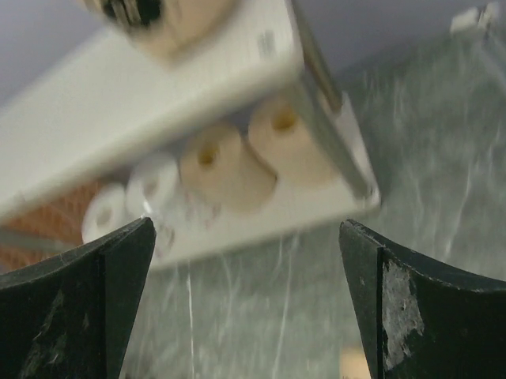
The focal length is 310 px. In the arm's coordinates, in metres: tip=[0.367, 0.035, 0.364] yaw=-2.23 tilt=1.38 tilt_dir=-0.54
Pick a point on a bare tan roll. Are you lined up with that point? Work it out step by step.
Bare tan roll: pixel (162, 27)
Going straight down, the gripper lands at: (388, 299)
Offset right in the image ≈ -0.062 m
Offset up in the image ≈ 0.152 m
Image right, in the arm's axes = (cos(yaw), sin(yaw)) = (cos(-2.23), sin(-2.23)) = (-0.612, -0.790)
Image up, in the arm's axes = (-sin(yaw), cos(yaw)) = (0.790, -0.612)
Move = offset right × image right + offset up × image up = -0.062 × (-0.612, -0.790) + 0.152 × (0.790, -0.612) = (0.158, -0.044) m
Target = tip + move = (0.367, 0.035) + (0.158, -0.044) = (0.525, -0.009) m
Distance to move = √(0.158² + (-0.044)²) = 0.164 m
Lined up (within 0.02 m)? 0.164 ≥ 0.02, so no
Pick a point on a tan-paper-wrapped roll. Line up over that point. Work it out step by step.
Tan-paper-wrapped roll: pixel (222, 169)
Going straight down, the gripper lands at: (388, 299)
Offset right in the image ≈ -0.161 m
Offset up in the image ≈ 0.164 m
Image right, in the arm's axes = (cos(yaw), sin(yaw)) = (cos(-2.23), sin(-2.23)) = (-0.612, -0.790)
Image up, in the arm's axes = (-sin(yaw), cos(yaw)) = (0.790, -0.612)
Move = offset right × image right + offset up × image up = -0.161 × (-0.612, -0.790) + 0.164 × (0.790, -0.612) = (0.228, 0.027) m
Target = tip + move = (0.367, 0.035) + (0.228, 0.027) = (0.595, 0.062) m
Distance to move = √(0.228² + 0.027²) = 0.230 m
Lined up before the move (within 0.02 m)? 0.230 ≥ 0.02, so no
